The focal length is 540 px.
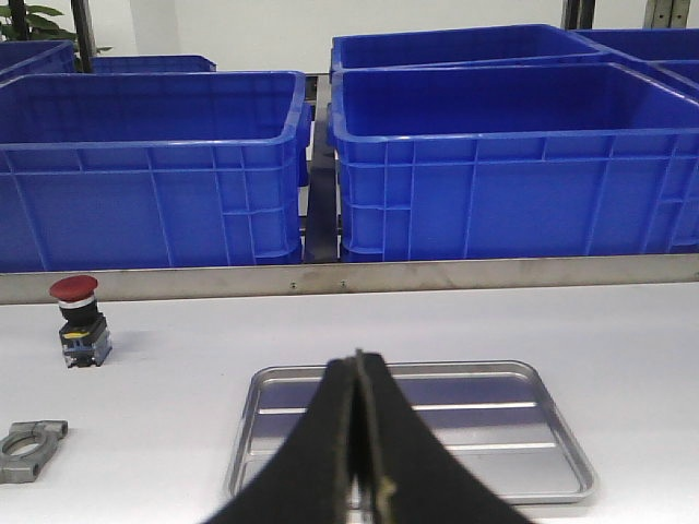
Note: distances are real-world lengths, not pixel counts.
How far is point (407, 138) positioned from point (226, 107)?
38.7cm

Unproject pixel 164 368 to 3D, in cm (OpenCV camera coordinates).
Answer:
(-16.3, 10.6, 48.4)

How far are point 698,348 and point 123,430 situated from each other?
0.497m

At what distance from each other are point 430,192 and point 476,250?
0.093m

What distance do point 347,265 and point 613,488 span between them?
334 mm

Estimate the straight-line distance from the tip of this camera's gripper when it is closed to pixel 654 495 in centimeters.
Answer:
32.0

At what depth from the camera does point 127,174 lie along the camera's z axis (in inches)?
21.60

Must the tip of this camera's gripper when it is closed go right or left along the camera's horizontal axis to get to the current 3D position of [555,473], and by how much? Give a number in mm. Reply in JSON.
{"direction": "right", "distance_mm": 135}

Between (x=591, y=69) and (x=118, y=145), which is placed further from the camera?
(x=591, y=69)

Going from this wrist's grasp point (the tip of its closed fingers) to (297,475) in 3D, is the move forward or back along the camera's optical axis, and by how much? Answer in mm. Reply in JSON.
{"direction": "back", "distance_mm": 44}

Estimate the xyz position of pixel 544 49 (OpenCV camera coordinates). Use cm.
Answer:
(39.0, -39.4, 106.8)

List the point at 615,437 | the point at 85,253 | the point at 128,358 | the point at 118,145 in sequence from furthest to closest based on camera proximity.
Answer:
the point at 85,253 → the point at 118,145 → the point at 128,358 → the point at 615,437

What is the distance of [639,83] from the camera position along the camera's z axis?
74.7cm

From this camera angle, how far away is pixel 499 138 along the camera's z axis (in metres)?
0.540

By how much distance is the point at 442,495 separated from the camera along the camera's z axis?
0.217 ft

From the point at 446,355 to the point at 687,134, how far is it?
0.330 meters

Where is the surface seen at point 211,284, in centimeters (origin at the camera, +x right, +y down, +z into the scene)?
(-15.2, 3.9, 60.8)

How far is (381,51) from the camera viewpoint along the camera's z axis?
3.584 feet

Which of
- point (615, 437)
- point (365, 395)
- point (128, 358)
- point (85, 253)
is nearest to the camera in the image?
point (365, 395)

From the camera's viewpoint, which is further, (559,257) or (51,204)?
(559,257)

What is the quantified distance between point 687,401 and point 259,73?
2.184 ft

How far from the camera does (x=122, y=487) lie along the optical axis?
0.358 meters

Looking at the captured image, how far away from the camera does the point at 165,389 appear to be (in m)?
0.455

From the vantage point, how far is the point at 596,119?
0.838 meters

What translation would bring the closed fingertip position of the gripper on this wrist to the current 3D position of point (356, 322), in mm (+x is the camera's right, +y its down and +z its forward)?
(8, 43, 433)

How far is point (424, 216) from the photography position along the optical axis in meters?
0.586
